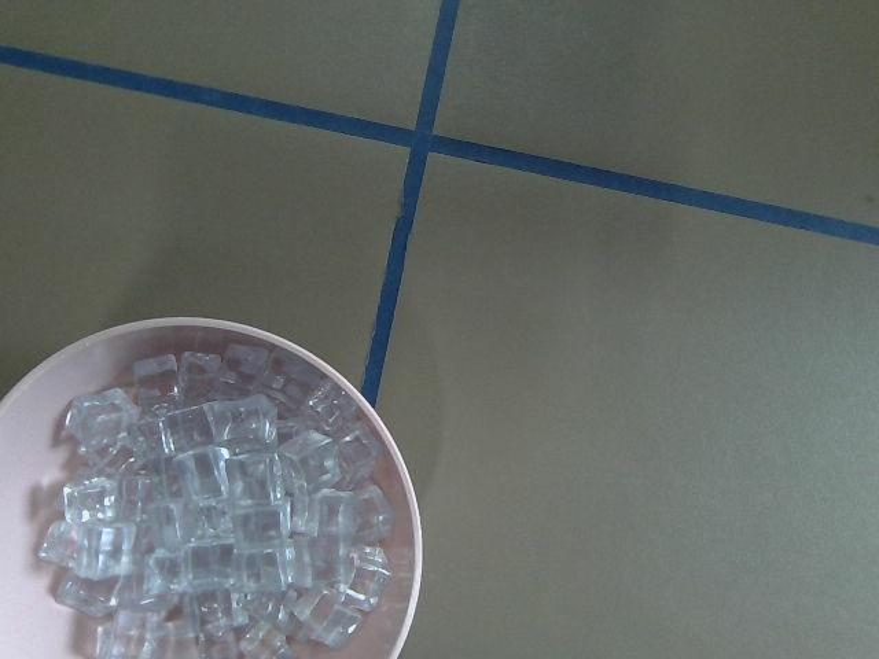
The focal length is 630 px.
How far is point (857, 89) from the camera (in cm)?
36.9
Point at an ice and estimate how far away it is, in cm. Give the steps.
Pixel: (199, 467)
Edges: (201, 448), (201, 497)
Apparent size = 497 − 448 = 49 px
Actual size ≈ 2.4 cm
Distance = focal length × actual size / apparent size = 630 × 2.4 / 49 = 30.9 cm
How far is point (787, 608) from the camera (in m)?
0.38
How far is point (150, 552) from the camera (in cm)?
30.9
